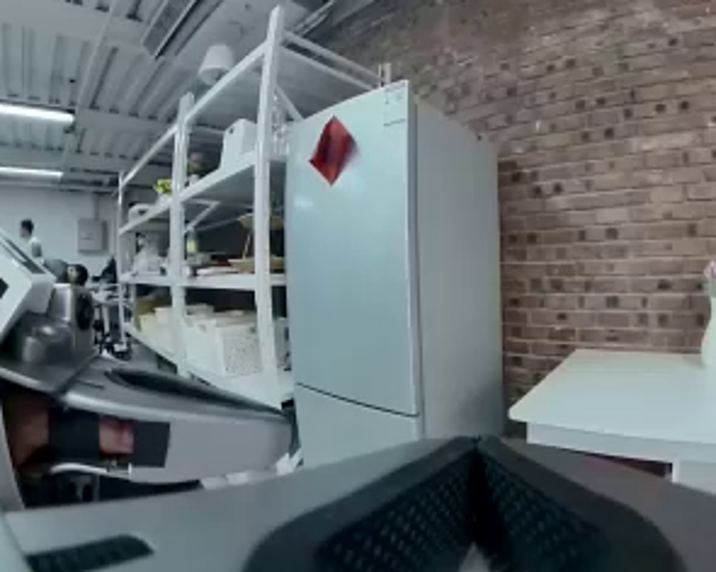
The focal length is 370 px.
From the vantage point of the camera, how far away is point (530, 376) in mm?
1241

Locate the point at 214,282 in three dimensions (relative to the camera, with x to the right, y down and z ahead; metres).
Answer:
(-0.599, -0.011, 1.586)

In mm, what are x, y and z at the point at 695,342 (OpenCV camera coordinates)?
(995, 200, 793)

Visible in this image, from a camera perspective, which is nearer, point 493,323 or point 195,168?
point 493,323

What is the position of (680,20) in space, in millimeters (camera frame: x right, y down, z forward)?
(985, -898, 705)

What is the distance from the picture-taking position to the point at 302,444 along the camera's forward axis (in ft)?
4.21

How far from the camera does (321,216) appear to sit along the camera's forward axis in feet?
3.60

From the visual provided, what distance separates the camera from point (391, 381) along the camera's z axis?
3.052 ft

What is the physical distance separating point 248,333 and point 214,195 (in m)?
0.71

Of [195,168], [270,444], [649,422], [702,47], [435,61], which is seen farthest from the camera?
[195,168]

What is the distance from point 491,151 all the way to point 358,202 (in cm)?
57.0

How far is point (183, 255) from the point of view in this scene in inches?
81.89

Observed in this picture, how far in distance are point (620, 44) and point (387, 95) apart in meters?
0.87

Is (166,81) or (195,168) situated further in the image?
(166,81)

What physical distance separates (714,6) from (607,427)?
1365 millimetres

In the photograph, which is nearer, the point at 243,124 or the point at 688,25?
the point at 688,25

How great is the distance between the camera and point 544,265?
1.17 metres

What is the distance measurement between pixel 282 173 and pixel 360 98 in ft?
1.76

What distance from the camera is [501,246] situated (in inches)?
51.28

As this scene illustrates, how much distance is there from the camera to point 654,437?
0.47m

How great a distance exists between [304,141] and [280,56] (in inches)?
20.37

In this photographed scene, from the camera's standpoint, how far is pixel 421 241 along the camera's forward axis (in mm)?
904

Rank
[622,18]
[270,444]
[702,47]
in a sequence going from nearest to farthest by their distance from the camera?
[270,444] < [702,47] < [622,18]
